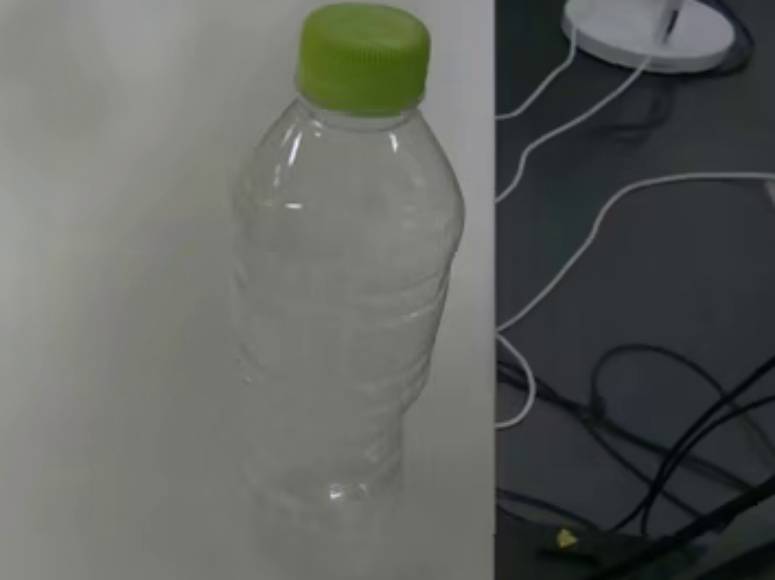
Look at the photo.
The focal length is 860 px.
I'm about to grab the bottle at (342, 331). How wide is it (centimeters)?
approximately 6.1 cm
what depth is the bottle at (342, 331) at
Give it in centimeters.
approximately 23.3 cm
